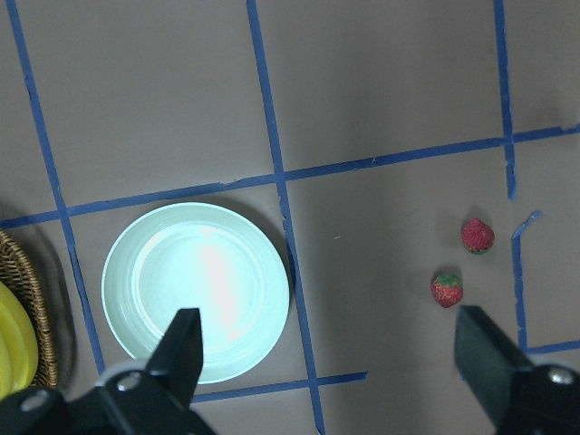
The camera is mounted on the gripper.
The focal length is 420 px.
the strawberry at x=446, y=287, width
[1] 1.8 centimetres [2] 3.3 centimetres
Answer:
2
